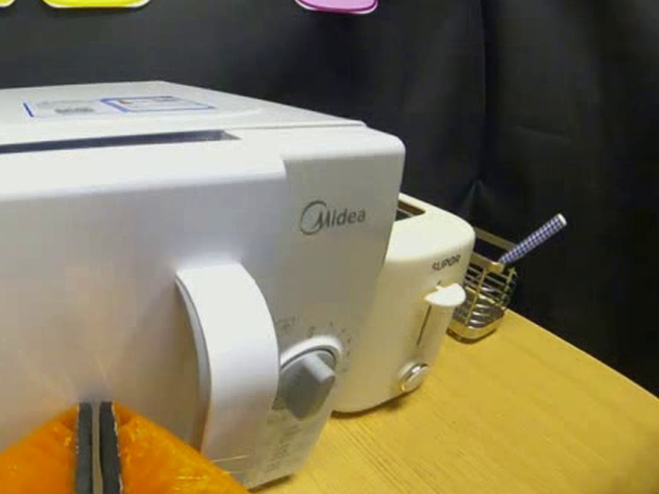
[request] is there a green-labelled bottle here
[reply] No
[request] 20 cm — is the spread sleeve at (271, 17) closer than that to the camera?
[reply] No spread sleeve in view
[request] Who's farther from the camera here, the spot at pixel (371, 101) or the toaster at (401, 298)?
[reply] The spot at pixel (371, 101)
